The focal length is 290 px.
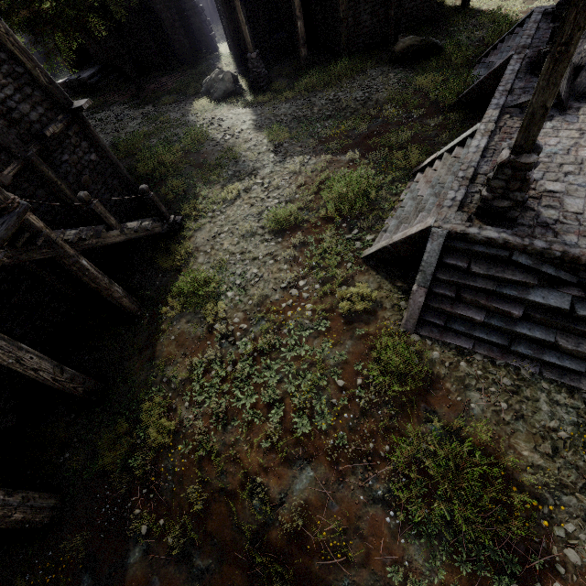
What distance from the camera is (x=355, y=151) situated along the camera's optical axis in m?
10.9

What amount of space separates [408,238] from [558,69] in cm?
330

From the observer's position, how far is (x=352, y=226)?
857 centimetres

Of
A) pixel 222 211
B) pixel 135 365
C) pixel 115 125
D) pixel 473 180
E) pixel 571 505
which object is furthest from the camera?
pixel 115 125

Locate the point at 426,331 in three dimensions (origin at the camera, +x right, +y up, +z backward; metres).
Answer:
(2.89, -0.84, -6.35)

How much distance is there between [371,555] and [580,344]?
5.00 meters

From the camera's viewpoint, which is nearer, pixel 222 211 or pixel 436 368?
pixel 436 368

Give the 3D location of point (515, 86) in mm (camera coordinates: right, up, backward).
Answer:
(6296, 5830, -8273)

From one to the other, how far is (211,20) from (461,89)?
114 ft

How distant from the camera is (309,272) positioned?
8.10 metres

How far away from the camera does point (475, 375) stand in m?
5.66

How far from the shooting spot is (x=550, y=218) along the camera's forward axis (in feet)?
18.1

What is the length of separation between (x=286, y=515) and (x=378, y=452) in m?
1.95

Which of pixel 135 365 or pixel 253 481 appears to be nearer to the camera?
pixel 253 481

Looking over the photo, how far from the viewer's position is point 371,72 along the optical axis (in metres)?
14.6

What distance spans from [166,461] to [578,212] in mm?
9436

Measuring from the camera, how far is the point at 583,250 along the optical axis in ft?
16.0

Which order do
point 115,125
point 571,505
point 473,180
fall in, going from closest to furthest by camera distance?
point 571,505, point 473,180, point 115,125

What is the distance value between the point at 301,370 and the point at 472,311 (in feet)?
12.2

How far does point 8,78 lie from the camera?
25.2 feet

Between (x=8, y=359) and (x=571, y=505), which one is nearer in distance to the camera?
(x=571, y=505)

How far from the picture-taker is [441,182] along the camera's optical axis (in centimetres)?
725

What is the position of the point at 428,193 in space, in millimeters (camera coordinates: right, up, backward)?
(3439, 2530, -7461)
